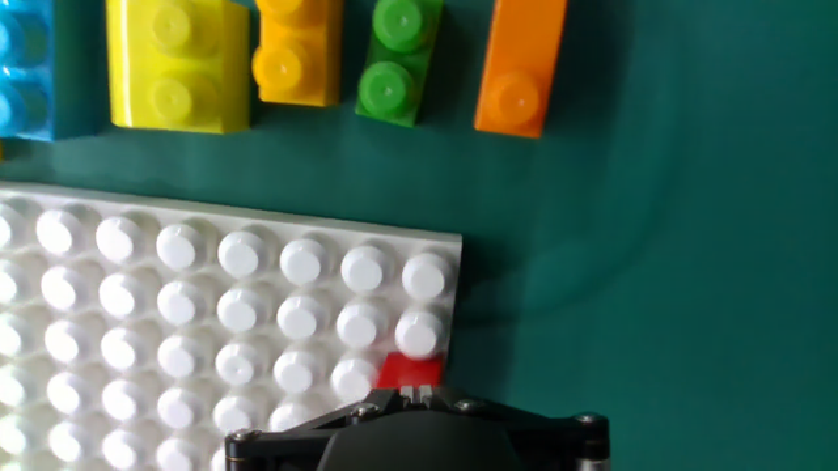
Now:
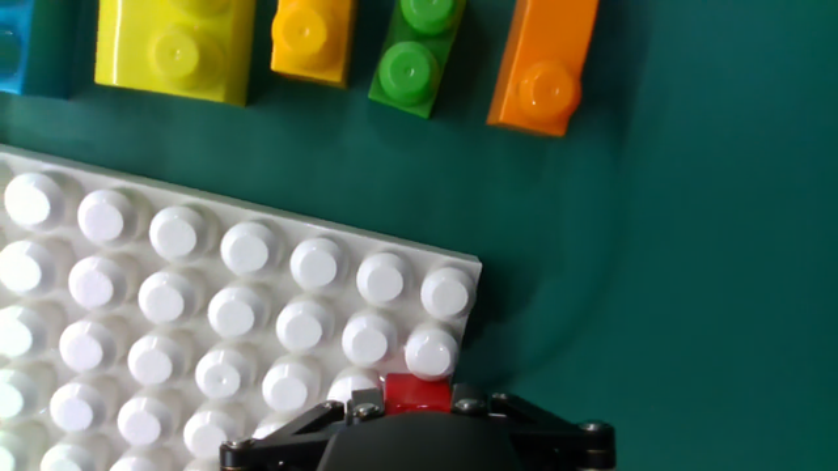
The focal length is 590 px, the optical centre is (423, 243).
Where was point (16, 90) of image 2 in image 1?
[48, 138]
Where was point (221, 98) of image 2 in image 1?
[220, 129]
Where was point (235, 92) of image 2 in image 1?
[233, 121]
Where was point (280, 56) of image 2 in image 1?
[265, 90]
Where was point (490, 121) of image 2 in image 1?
[474, 124]
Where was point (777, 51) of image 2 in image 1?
[768, 29]
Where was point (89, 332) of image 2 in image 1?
[124, 338]
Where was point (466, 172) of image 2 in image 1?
[457, 174]
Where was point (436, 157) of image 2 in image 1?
[427, 163]
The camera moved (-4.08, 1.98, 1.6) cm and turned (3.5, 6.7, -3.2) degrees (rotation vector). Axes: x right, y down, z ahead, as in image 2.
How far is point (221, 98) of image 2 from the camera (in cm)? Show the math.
In image 1: (220, 129)
Lens distortion: small
Without the rotation = (220, 129) rotated by (-3.5, -6.7, 3.2) degrees = (148, 148)
Shift in x = 148 - 221 = -73 px
Pixels from centre = 148 - 423 = -275 px
Depth = (focal length * move right - pixels from centre * move ahead) / shift = (590 * (-4.08) - (-275) * 1.6) / (-73) = (-2407.2 - (-440)) / (-73) = -1967.2 / (-73) = 26.9 cm
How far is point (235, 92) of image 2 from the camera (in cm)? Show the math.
In image 1: (233, 121)
Lens distortion: small
Without the rotation = (233, 121) rotated by (-3.5, -6.7, 3.2) degrees = (163, 141)
Shift in x = 163 - 235 = -72 px
Pixels from centre = 163 - 423 = -260 px
Depth = (focal length * move right - pixels from centre * move ahead) / shift = (590 * (-4.08) - (-260) * 1.6) / (-72) = (-2407.2 - (-416)) / (-72) = -1991.2 / (-72) = 27.7 cm
